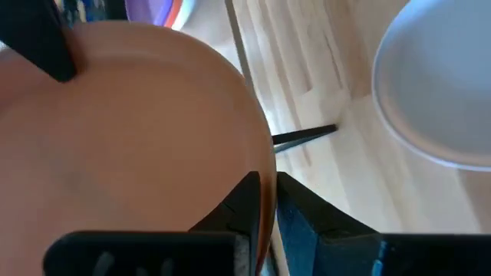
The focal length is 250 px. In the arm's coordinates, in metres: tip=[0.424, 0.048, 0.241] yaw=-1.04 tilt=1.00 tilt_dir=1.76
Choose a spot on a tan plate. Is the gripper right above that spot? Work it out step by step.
Tan plate: pixel (133, 142)
Spot straight below the gripper: (456, 150)
Gap right in the image: about -0.067 m
Gap up in the image: about 0.016 m
Image right, in the arm's axes = (cos(yaw), sin(yaw)) = (cos(-1.04), sin(-1.04)) = (0.506, -0.862)
Image up, in the arm's axes = (-sin(yaw), cos(yaw)) = (0.862, 0.506)
Move = gap right * image right + gap up * image up = -0.067 * (0.506, -0.862) + 0.016 * (0.862, 0.506) = (-0.020, 0.066) m
Target = tip + move = (0.424, 0.048) + (-0.020, 0.066) = (0.404, 0.114) m
Distance to move = sqrt((-0.020)^2 + 0.066^2) = 0.069 m
Lined up (within 0.02 m)? 0.069 >= 0.02, so no
